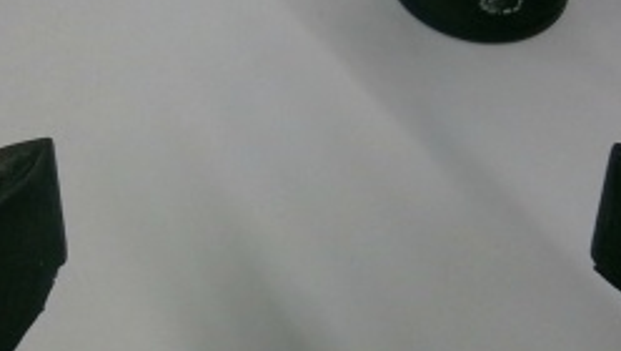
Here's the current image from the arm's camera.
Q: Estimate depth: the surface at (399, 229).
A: 20.0 centimeters
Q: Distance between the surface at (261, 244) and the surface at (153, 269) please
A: 3.8 centimeters
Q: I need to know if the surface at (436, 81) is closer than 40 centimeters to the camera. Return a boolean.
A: true
